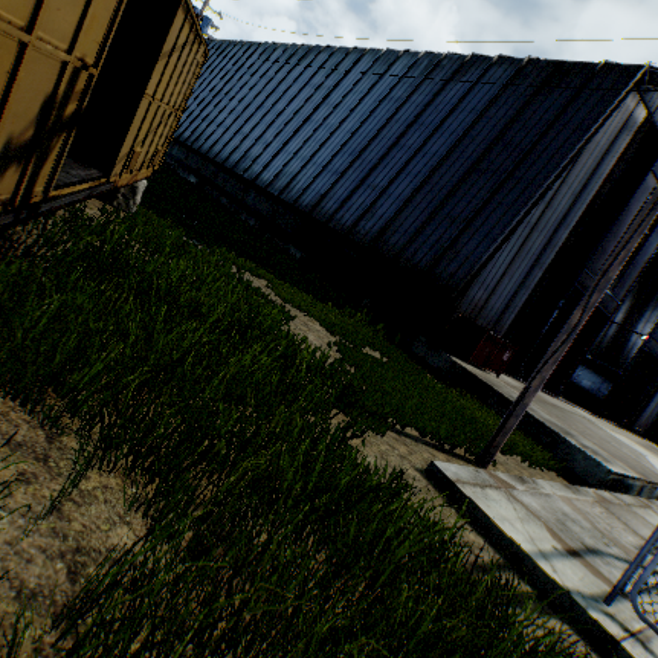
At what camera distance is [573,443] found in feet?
38.6

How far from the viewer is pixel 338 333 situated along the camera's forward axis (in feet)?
38.5

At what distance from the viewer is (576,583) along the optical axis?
5570 millimetres

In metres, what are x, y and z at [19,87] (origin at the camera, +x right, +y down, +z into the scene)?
(-2.42, -1.89, 3.50)

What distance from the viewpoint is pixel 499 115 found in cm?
1763

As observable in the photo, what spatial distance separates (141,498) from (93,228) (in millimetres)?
4649

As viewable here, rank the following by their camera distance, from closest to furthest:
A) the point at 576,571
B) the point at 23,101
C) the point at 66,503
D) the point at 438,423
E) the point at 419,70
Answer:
the point at 66,503
the point at 23,101
the point at 576,571
the point at 438,423
the point at 419,70

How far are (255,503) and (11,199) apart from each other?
141 inches

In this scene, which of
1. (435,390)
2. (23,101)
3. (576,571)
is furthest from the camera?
(435,390)

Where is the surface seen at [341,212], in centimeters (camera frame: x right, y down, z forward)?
(48, -495, 2005)

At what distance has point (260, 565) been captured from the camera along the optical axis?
9.99ft

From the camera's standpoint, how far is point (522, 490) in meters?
7.72

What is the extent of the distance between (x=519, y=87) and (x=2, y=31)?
18900 millimetres

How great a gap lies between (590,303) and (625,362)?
109 ft

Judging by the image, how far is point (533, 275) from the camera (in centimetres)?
1791

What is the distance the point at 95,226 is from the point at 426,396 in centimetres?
677

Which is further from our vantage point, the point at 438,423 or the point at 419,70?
the point at 419,70

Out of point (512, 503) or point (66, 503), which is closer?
point (66, 503)

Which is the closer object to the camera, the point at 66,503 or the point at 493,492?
the point at 66,503

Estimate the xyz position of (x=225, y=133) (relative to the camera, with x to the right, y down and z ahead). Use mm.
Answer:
(-6759, -12779, 30102)

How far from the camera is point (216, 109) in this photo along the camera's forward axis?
32905 millimetres

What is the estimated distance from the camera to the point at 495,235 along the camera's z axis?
15428 millimetres

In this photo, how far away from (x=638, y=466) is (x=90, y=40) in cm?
1717
